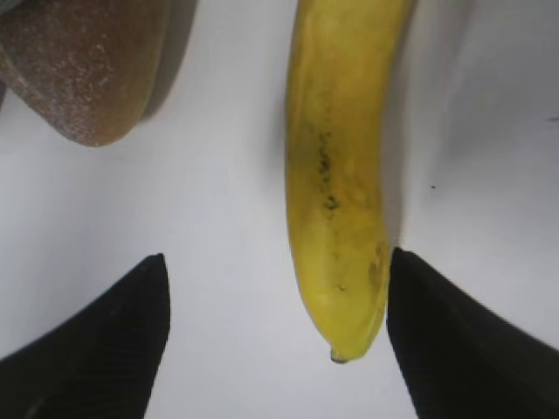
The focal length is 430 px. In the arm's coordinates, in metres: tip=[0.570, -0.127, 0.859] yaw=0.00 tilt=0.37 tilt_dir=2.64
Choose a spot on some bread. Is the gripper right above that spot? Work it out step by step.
Bread: at (88, 71)
Where the gripper would land: (304, 244)
Gap right in the image ≈ -0.072 m
Gap up in the image ≈ 0.058 m
Image right, in the arm's axes = (cos(yaw), sin(yaw)) = (cos(0.00), sin(0.00)) = (1.000, 0.000)
Image up, in the arm's axes = (-sin(yaw), cos(yaw)) = (0.000, 1.000)
Move = gap right × image right + gap up × image up = -0.072 × (1.000, 0.000) + 0.058 × (0.000, 1.000) = (-0.072, 0.058) m
Goal = tip + move = (0.570, -0.127) + (-0.072, 0.058) = (0.498, -0.069) m
Length of the move = √((-0.072)² + 0.058²) = 0.092 m
Lined up (within 0.02 m)? 0.092 ≥ 0.02, so no
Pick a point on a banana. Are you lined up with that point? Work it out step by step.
Banana: at (341, 175)
Where the gripper would land: (304, 244)
Gap right in the image ≈ 0.012 m
Gap up in the image ≈ 0.026 m
Image right, in the arm's axes = (cos(yaw), sin(yaw)) = (cos(0.00), sin(0.00)) = (1.000, 0.000)
Image up, in the arm's axes = (-sin(yaw), cos(yaw)) = (0.000, 1.000)
Move = gap right × image right + gap up × image up = 0.012 × (1.000, 0.000) + 0.026 × (0.000, 1.000) = (0.012, 0.026) m
Goal = tip + move = (0.570, -0.127) + (0.012, 0.026) = (0.582, -0.101) m
Length of the move = √(0.012² + 0.026²) = 0.029 m
Lined up (within 0.02 m)? 0.029 ≥ 0.02, so no
